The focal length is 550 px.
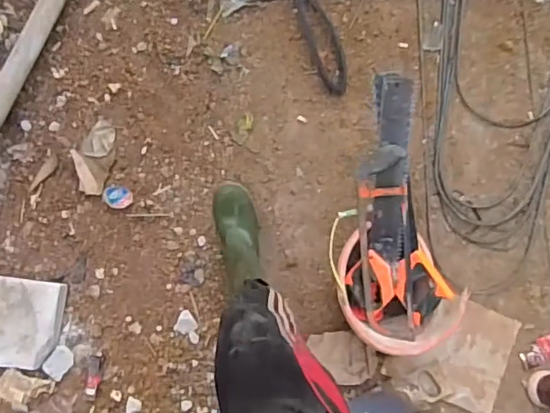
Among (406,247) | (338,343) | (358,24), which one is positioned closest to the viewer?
(406,247)

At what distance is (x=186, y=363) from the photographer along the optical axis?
130.8cm

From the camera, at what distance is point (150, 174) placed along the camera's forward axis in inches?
53.68

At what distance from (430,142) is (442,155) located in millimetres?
43

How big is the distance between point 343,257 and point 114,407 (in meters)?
0.644

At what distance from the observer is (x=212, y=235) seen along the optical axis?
1357mm

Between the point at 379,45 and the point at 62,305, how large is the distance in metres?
1.046

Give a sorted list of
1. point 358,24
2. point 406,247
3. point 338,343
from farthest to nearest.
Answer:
1. point 358,24
2. point 338,343
3. point 406,247

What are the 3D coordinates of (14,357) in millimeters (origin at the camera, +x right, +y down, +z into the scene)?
(-593, 342, 1212)

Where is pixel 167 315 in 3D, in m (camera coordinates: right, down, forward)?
(-0.263, 0.264, 1.323)

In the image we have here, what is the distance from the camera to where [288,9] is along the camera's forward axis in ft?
4.706

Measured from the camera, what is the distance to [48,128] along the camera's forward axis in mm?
1340

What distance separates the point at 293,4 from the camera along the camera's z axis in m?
1.434

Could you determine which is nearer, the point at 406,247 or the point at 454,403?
the point at 406,247

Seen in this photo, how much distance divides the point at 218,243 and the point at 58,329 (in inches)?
16.98

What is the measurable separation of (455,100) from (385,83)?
0.410m

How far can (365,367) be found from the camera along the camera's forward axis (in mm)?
1314

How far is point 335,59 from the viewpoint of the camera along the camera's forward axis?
1.432m

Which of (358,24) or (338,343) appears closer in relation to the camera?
(338,343)

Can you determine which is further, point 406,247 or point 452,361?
point 452,361

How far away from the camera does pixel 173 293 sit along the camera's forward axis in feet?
4.371

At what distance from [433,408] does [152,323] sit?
2.328 feet

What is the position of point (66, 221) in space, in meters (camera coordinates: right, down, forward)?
(-0.518, 0.037, 1.319)
